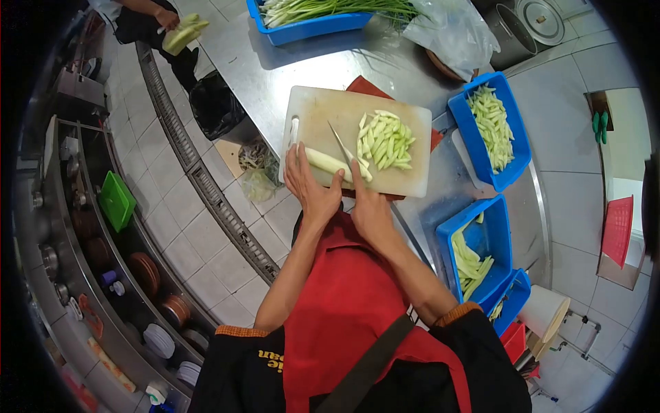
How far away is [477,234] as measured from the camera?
0.56m

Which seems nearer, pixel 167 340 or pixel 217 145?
pixel 167 340

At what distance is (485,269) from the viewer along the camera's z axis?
21.63 inches

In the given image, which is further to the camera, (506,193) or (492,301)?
(506,193)

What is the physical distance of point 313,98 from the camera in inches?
17.02

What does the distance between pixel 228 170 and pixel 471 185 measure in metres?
1.41

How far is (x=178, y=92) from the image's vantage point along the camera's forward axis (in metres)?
1.13

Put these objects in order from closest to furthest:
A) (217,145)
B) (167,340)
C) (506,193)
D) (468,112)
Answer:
(468,112) → (506,193) → (167,340) → (217,145)

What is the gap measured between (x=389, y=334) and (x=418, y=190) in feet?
1.13

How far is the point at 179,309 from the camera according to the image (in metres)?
1.17

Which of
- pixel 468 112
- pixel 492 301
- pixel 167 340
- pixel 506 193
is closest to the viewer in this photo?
pixel 468 112

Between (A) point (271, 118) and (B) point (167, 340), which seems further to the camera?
(B) point (167, 340)

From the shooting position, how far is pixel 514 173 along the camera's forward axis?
18.28 inches

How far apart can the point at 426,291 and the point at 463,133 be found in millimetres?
426

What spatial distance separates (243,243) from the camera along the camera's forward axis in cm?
144.7

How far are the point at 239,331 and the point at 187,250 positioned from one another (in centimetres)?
147.2

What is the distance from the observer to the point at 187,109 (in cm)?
114.8

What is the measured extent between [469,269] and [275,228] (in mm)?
1198

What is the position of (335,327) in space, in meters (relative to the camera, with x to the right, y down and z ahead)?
(-0.001, 0.147, 0.229)

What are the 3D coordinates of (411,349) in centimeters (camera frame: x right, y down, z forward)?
(8.5, 16.2, 19.1)

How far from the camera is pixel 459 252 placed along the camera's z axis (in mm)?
529

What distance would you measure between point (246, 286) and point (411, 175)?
1.46 metres

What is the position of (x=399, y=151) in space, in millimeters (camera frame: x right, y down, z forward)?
(140, -124, 447)
